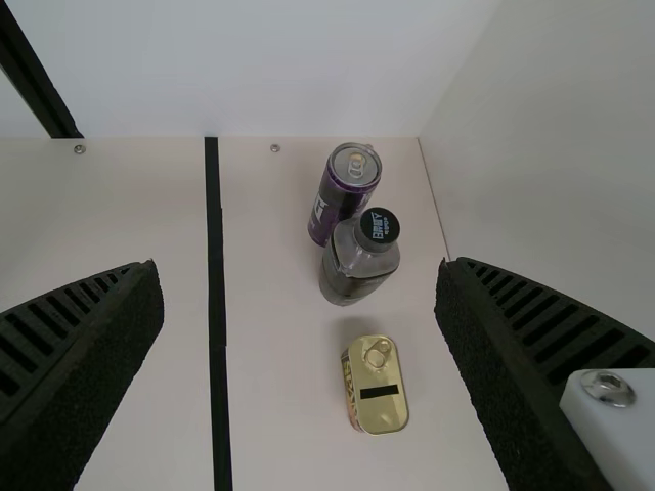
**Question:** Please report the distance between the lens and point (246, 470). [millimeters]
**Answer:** 413

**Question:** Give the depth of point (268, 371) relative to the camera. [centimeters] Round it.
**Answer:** 46

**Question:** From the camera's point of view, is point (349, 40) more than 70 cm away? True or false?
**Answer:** false

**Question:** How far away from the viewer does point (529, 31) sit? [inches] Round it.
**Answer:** 15

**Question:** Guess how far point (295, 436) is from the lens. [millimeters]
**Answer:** 434

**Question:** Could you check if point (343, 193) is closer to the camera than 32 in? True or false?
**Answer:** true

